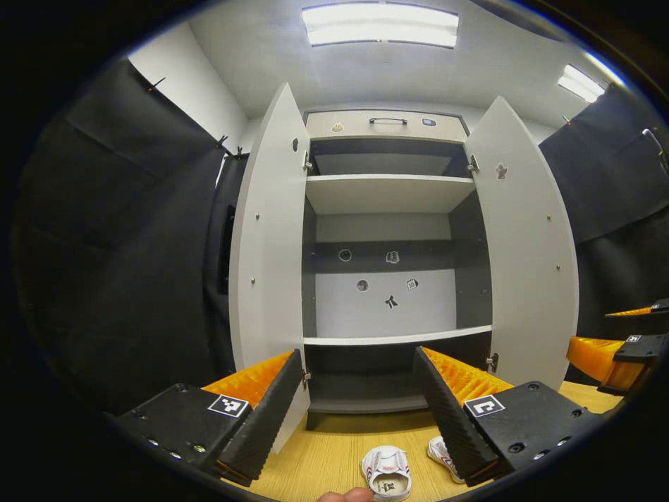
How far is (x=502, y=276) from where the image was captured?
0.39 metres

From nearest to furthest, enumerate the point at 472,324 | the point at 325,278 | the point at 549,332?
the point at 549,332, the point at 472,324, the point at 325,278

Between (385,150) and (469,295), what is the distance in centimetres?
56.3

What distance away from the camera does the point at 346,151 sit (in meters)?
0.66

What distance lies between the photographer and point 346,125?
612 millimetres

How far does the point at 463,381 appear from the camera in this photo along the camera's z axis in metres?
0.08

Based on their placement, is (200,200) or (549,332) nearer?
(549,332)

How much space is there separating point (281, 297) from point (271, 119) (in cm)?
35.3

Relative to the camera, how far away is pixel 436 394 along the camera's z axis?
8.7 cm

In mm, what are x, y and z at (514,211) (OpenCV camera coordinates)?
(361, -94, 345)

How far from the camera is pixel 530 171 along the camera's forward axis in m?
0.27

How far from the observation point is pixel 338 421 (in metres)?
0.43

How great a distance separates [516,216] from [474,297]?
0.28 metres

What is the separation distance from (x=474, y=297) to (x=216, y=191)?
1.19 m

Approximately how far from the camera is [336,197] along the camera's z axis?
0.63 metres

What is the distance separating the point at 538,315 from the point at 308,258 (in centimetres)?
55.6

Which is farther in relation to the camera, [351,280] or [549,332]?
[351,280]

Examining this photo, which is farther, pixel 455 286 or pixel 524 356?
pixel 455 286

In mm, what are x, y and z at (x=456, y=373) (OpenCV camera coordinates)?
(65, 78, 94)

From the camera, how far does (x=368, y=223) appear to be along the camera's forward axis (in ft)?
2.33

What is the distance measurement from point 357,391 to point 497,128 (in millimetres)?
806

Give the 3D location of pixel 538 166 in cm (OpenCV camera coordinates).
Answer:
(35.3, -17.6, 24.7)

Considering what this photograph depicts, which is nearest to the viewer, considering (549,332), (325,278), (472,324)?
(549,332)
